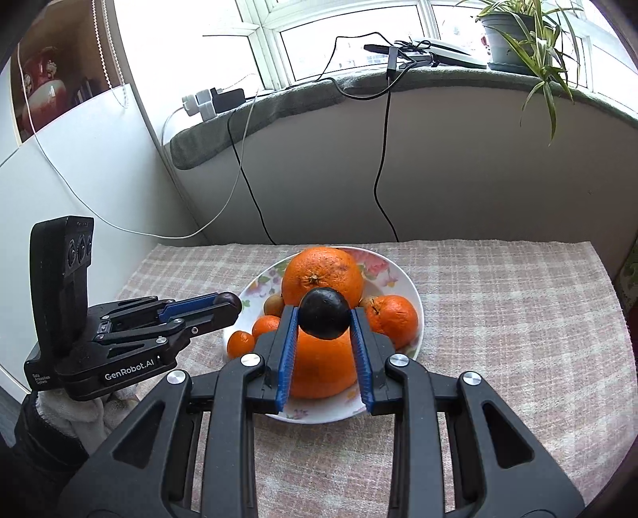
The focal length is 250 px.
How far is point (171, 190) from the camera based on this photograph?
1.731ft

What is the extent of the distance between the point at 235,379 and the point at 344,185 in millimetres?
369

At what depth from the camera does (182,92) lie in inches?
19.11

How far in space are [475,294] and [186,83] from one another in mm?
789

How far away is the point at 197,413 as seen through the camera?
0.06m

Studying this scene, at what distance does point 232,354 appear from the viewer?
184 mm

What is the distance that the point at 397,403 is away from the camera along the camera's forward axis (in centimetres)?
6.4

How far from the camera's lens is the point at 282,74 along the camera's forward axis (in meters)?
0.91

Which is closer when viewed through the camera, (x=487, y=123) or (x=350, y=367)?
(x=350, y=367)

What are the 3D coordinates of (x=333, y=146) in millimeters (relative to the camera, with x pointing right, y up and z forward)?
(20, 164, 359)

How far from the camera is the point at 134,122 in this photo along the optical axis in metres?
0.39

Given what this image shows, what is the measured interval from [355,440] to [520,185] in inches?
16.50

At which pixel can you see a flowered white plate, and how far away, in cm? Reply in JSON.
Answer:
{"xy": [411, 291], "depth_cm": 19.7}

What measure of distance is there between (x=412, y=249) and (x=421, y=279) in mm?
48

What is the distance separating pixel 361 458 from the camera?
0.13 m

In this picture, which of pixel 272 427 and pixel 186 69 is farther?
pixel 186 69

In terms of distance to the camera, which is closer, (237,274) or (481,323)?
(481,323)

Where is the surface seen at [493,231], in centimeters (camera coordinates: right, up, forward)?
(31.2, 3.6, 36.3)
